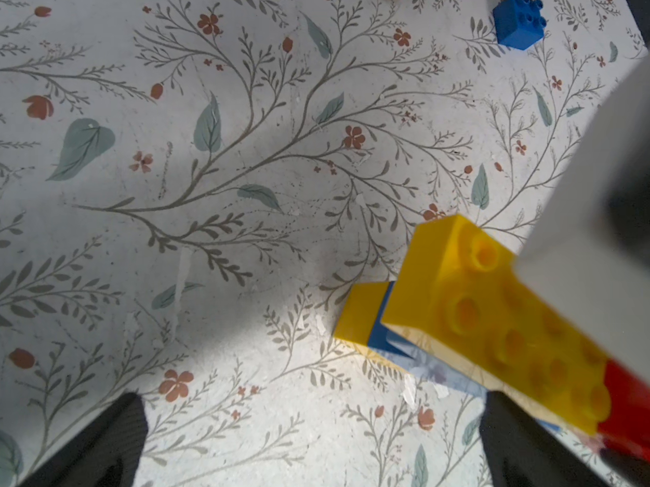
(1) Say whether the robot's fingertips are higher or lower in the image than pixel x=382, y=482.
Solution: higher
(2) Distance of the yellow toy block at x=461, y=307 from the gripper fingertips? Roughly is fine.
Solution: 5 centimeters
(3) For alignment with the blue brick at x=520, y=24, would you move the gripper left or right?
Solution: right
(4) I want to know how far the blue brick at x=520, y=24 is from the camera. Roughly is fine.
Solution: 28 centimeters
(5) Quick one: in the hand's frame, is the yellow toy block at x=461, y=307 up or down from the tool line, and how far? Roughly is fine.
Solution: up 3 centimeters
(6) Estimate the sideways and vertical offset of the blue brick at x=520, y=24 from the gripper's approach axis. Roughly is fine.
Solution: right 17 centimeters; up 9 centimeters
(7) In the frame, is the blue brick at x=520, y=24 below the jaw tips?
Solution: no
